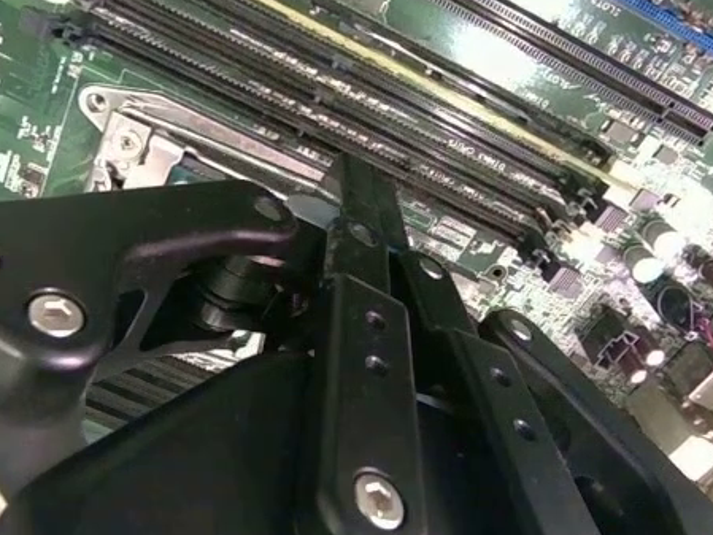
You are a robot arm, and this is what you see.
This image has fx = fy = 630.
The camera's distance to the spot at pixel (65, 132) is greater than its distance to the spot at pixel (75, 253) by 9.2cm.
The camera's distance to the spot at pixel (639, 316) is greater than its distance to the spot at pixel (486, 146) by 3.2cm.
The camera's distance to the spot at pixel (194, 373) is greater than its distance to the spot at pixel (43, 307) by 14.4cm.
